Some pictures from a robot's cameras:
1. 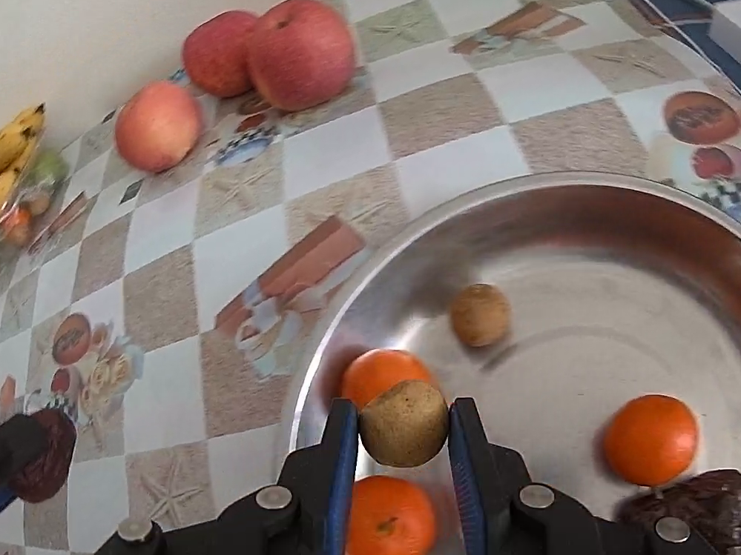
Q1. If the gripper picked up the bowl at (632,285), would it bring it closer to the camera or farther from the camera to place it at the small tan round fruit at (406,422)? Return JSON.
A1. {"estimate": "closer"}

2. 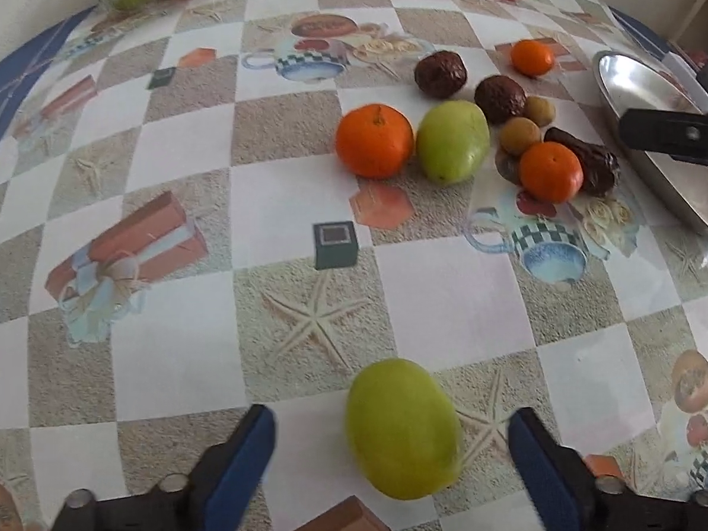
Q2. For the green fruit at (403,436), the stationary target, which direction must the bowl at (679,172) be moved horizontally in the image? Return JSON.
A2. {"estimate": "left"}

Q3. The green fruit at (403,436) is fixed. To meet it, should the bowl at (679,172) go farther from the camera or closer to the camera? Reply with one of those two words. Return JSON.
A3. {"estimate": "closer"}

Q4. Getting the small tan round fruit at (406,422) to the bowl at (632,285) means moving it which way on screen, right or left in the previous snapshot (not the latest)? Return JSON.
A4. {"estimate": "right"}

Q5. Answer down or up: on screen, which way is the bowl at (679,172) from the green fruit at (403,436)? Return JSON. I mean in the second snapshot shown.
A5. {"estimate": "up"}

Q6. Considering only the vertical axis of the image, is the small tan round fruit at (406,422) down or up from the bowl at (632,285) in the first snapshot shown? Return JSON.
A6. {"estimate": "down"}

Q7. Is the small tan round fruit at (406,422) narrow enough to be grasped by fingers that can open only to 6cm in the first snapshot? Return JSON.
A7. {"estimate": true}

